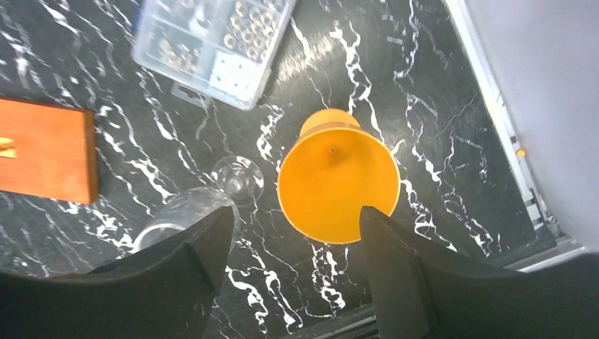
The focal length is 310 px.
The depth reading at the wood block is 37.8cm.
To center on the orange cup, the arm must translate right.
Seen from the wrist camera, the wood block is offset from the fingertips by 30.9cm to the left.
